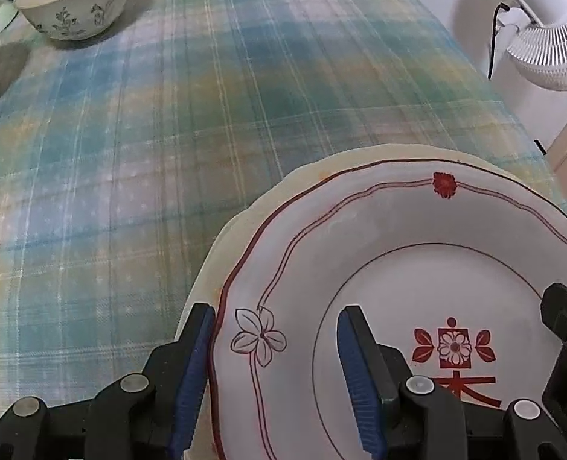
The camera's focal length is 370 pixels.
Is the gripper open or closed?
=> The gripper looks open, with a gap between its black fingers.
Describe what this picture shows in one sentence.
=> A white plate with dark red trim and flower designs rests on top of another plate on a blue, green and yellow patterned surface, with black gripper parts along the bottom edge and other white items at the top corners.
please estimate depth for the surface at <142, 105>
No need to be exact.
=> 0.24 metres from the camera.
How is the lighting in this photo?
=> Fairly even and soft
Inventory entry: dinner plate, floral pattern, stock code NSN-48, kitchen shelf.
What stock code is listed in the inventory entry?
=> The stock code listed is NSN-48.
